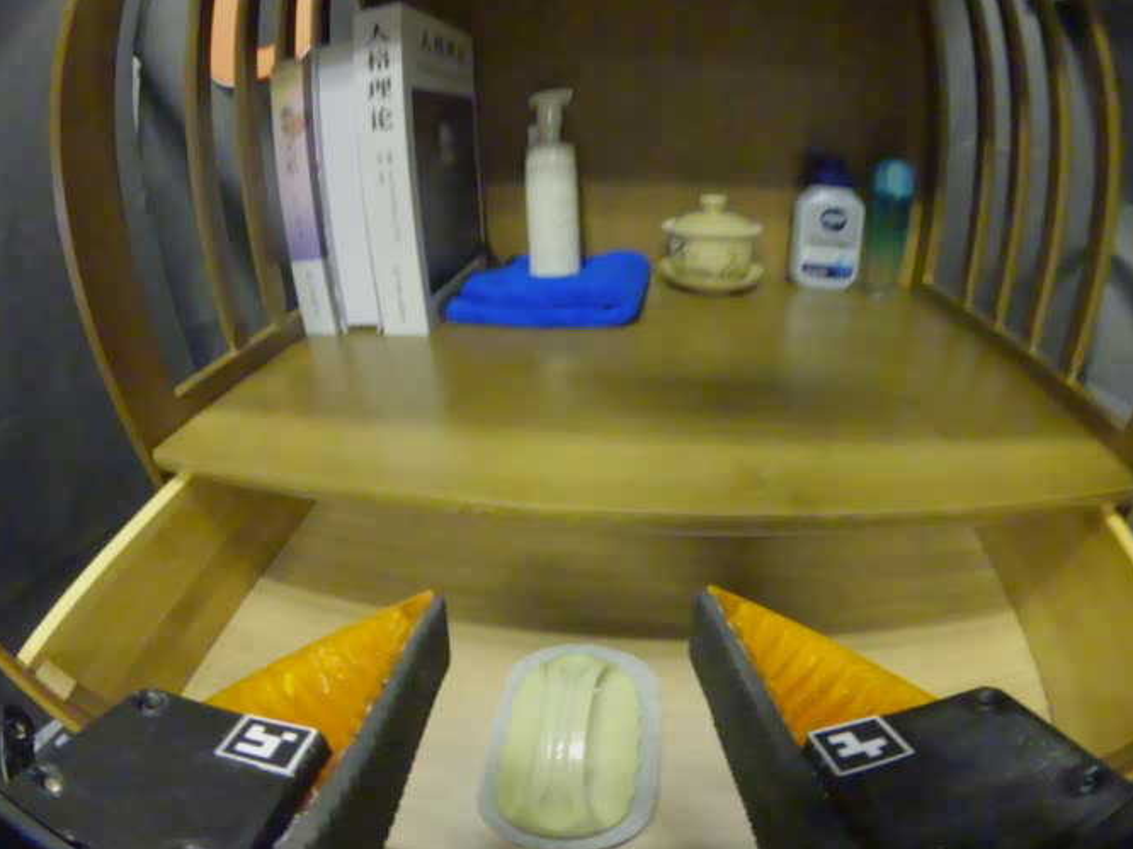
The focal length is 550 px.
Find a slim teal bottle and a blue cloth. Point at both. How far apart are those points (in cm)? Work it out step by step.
Slim teal bottle: at (895, 176), depth ≈ 37.3 cm
Blue cloth: at (509, 298), depth ≈ 38.1 cm
Difference in the image plane ≈ 34.2 cm
Depth difference = 38.1 - 37.3 = 0.8 cm
Total distance = √(difference in the image plane² + depth difference²) = √(34.2² + 0.8²) = 34.2 cm
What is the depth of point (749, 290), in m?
0.449
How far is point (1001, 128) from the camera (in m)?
0.265
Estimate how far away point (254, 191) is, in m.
0.304
